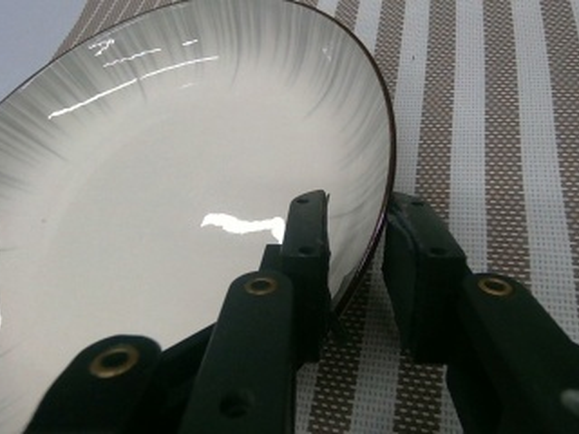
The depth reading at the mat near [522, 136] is 12.3 cm.
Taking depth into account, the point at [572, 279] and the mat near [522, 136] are 5.0 cm apart.
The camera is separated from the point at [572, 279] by 9.8 cm.
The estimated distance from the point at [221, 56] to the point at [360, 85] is 7.5 cm.
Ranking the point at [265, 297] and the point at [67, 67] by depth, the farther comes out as the point at [67, 67].
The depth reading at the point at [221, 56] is 17.2 cm.
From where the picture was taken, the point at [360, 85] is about 12.4 cm away.
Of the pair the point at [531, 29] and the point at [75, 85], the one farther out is the point at [75, 85].
